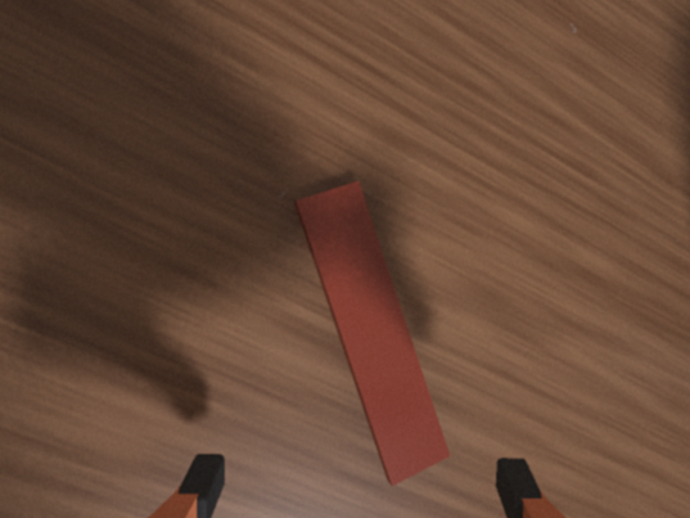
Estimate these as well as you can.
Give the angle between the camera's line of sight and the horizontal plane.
74°.

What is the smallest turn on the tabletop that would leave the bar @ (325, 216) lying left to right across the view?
71°.

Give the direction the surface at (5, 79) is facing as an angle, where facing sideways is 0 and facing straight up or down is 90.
90°.

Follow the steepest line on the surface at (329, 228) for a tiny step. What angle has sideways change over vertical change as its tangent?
90°.

